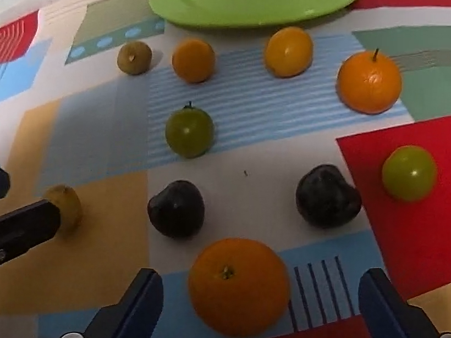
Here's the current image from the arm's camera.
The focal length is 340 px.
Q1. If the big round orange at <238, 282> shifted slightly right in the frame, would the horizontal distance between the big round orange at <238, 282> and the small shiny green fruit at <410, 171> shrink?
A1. Yes

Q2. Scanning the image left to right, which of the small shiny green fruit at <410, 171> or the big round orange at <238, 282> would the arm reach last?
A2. The small shiny green fruit

